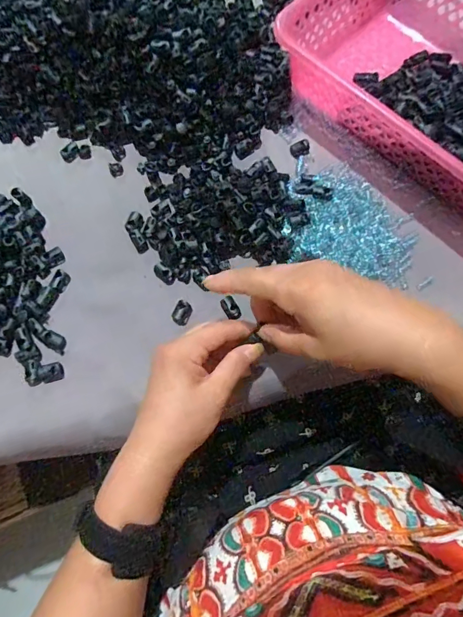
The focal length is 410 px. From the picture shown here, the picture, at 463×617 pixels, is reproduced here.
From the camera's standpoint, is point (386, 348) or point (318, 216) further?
point (318, 216)

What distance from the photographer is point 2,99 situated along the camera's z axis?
0.442m

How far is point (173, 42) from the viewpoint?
1.354 ft

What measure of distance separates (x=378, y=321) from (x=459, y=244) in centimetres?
22.0

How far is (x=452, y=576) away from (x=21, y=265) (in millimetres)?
407

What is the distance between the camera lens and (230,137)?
0.436 metres

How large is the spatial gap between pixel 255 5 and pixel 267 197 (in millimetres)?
280

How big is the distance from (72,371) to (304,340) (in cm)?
21.7

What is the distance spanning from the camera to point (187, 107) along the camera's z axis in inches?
16.69

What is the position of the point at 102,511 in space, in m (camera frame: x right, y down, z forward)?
(-0.091, 0.144, 0.289)

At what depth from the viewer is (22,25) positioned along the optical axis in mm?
427

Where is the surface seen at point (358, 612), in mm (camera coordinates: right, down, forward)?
(64, 154, 207)

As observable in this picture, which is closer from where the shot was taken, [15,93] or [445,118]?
[445,118]

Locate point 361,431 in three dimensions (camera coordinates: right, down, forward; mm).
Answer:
(138, 130, 434)

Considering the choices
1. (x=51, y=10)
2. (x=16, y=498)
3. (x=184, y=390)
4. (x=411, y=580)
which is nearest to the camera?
(x=411, y=580)

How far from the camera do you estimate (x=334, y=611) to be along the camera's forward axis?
0.690ft

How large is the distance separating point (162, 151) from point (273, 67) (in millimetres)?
161

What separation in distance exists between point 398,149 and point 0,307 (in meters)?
0.416

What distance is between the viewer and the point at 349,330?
10.63 inches

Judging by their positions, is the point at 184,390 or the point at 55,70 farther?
the point at 55,70

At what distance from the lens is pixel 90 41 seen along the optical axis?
0.418 m

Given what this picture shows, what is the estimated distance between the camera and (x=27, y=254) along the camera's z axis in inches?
15.74

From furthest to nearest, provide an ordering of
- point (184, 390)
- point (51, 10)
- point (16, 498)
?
point (16, 498) → point (51, 10) → point (184, 390)
